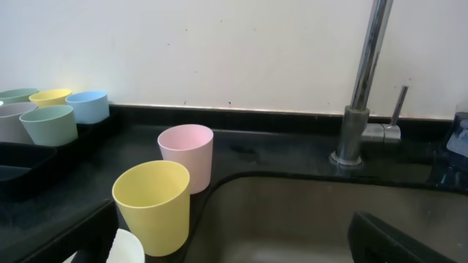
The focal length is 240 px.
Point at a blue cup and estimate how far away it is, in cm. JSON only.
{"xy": [88, 102], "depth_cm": 47.0}
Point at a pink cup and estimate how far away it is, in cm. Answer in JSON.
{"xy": [186, 139], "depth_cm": 36.5}
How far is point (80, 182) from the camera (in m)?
0.389
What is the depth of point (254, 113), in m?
0.505
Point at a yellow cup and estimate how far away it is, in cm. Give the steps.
Position in the image: (151, 187)
Edge pixels: (140, 164), (181, 246)
Span in the image = sqrt((181 - 140)**2 + (246 - 164)**2) = 92 px
Real span ~ 10.1 cm
Distance from the camera = focal length * real span / span in the image = 240 * 10.1 / 92 = 26.3 cm
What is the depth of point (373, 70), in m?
0.359
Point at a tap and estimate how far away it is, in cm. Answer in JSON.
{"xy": [358, 131], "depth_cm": 38.5}
